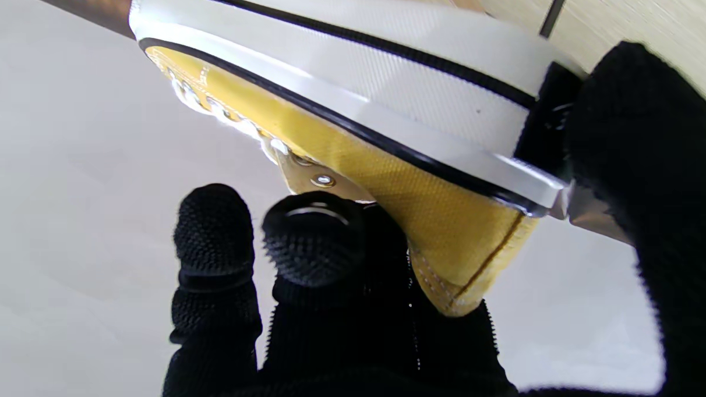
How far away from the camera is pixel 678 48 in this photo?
1.059 feet

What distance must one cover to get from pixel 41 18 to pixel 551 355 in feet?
2.492

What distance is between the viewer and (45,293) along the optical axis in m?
0.336

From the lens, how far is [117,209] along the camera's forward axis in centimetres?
34.4

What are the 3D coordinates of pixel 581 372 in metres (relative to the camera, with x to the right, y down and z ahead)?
(0.378, 0.288, 0.520)

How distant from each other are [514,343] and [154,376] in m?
0.492

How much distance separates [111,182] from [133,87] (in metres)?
0.103

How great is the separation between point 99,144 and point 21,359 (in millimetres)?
247

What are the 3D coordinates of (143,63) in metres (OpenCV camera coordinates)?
(-0.215, -0.138, 0.324)

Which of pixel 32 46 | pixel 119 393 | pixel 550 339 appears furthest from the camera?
pixel 550 339

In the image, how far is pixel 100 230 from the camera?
0.343m

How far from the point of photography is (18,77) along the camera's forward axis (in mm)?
295

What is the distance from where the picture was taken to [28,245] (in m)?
0.326

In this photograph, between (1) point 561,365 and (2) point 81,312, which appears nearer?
(2) point 81,312

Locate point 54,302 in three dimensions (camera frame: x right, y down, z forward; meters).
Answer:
(-0.321, 0.112, 0.339)

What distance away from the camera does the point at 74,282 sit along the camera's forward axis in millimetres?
343

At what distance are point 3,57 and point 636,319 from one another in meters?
0.914

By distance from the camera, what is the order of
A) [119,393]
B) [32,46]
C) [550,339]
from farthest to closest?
[550,339], [119,393], [32,46]

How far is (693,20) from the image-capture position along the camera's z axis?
0.284m

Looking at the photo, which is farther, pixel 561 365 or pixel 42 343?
pixel 561 365

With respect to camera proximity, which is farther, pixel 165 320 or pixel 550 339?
pixel 550 339

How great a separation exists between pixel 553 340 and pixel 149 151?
61.7 cm

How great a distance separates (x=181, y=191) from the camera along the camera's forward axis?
0.360 meters
